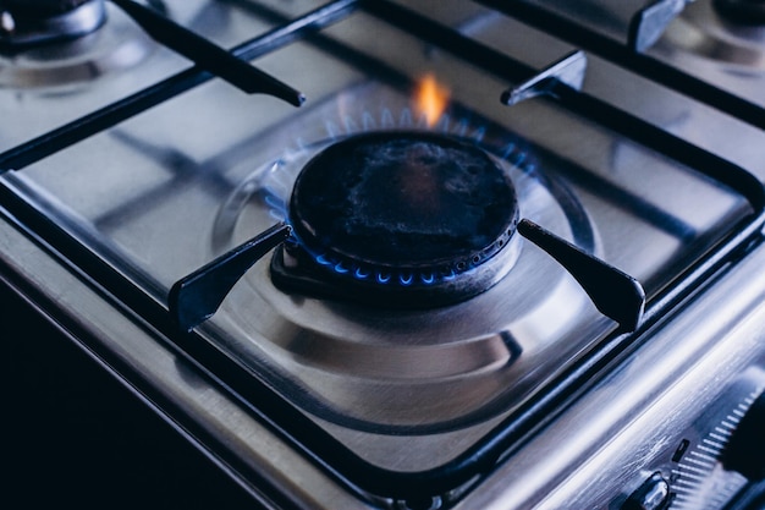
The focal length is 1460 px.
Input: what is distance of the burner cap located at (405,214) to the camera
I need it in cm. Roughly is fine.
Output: 48
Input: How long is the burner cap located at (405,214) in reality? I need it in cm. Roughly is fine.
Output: 7
